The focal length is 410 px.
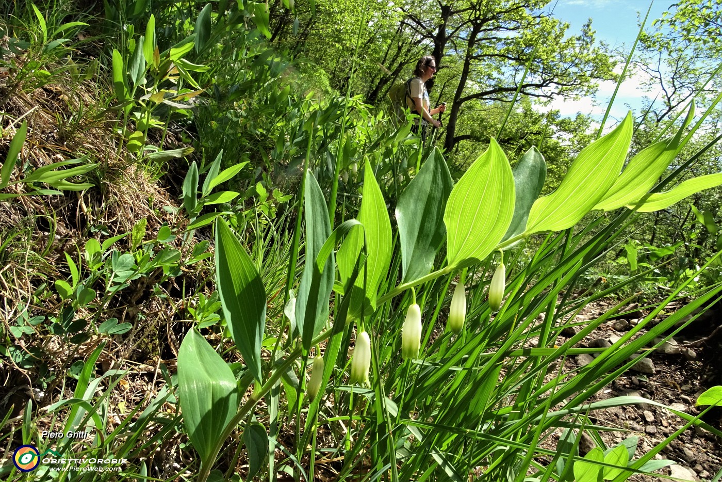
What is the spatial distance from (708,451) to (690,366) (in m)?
0.62

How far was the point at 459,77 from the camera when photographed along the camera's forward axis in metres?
20.3

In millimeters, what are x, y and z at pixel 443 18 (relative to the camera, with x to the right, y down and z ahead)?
(3170, -8521, 15859)

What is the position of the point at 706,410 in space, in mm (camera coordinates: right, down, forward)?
(474, 232, 568)

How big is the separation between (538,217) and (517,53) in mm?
17564

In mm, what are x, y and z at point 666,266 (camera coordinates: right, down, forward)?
(2251, 185, 3057)

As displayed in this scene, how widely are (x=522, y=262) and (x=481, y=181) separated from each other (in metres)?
3.06

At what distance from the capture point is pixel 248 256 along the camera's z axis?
476 mm

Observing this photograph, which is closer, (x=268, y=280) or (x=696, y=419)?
(x=696, y=419)

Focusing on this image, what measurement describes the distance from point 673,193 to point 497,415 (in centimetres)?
48

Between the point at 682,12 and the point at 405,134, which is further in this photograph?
the point at 682,12

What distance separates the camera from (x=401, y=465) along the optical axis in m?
0.97

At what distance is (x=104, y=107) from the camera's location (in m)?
1.29

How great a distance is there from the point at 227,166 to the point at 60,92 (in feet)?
1.77

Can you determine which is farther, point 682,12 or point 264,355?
point 682,12

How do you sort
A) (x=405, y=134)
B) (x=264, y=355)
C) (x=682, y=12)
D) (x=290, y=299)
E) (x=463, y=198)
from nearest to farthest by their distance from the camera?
(x=463, y=198)
(x=290, y=299)
(x=264, y=355)
(x=405, y=134)
(x=682, y=12)

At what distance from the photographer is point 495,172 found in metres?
0.49

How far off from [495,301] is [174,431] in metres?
0.71

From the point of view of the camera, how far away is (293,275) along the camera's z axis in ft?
2.06

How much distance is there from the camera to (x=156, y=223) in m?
1.29

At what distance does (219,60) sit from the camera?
1918mm

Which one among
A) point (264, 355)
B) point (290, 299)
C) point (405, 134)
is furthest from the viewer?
point (405, 134)

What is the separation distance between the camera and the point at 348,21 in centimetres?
1444
